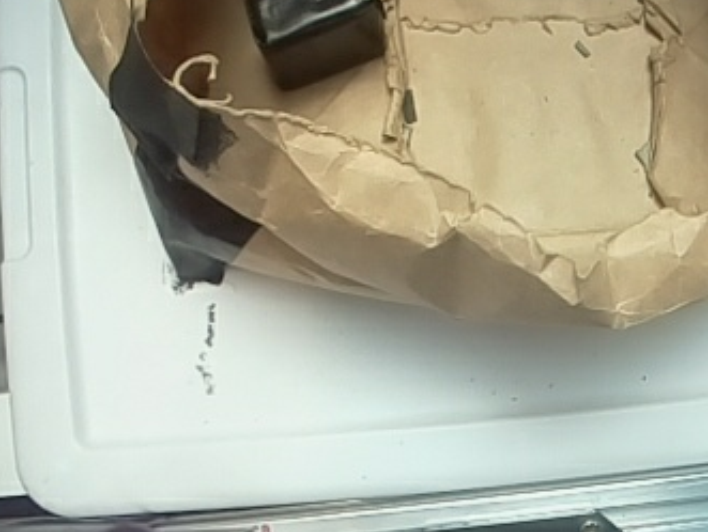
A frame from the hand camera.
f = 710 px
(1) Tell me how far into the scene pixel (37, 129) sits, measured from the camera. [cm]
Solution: 31.3 centimetres
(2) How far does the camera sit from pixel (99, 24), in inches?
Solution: 7.6 inches
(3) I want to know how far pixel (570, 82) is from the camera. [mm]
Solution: 285 millimetres
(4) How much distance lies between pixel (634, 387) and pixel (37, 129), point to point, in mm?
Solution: 269 millimetres
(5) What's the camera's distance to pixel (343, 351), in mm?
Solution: 283 millimetres
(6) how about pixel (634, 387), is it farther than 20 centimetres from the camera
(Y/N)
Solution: Y
